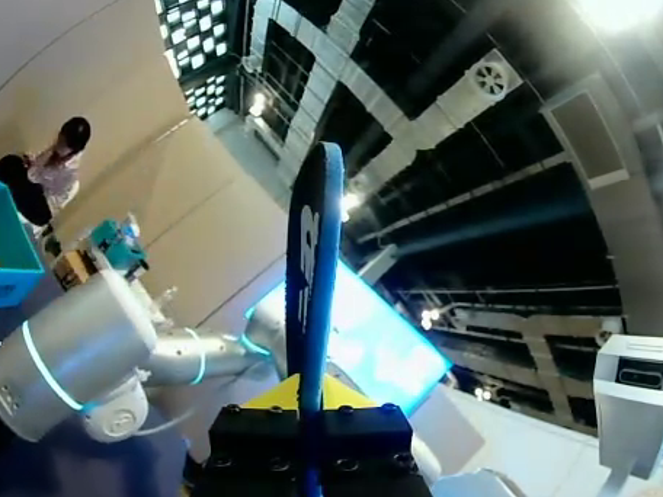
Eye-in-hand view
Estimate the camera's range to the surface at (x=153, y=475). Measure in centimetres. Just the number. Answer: 51.9
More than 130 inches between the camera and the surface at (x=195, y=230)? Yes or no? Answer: no
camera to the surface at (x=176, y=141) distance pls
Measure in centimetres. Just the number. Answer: 237.8
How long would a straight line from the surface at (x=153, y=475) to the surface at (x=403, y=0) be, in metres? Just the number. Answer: 5.087
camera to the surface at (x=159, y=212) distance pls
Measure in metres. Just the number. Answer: 2.176
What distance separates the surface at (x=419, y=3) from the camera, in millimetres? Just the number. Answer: 3074
